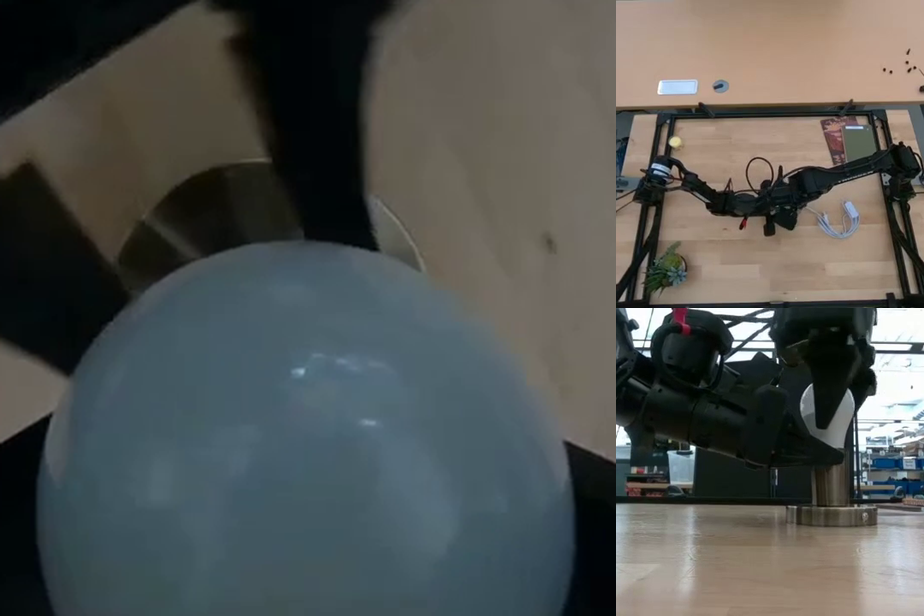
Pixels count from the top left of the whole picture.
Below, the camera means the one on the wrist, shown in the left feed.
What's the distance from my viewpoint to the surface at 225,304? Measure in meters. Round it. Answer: It's roughly 0.07m from the lens.
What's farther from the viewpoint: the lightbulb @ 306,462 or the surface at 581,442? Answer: The surface at 581,442 is the farther one.
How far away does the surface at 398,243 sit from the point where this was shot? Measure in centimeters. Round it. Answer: The camera is 19cm from the surface at 398,243.
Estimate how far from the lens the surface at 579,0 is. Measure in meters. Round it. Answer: 0.19m.
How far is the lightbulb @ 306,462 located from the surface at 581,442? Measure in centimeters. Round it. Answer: Close to 18cm.
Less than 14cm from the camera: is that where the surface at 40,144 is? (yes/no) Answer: no
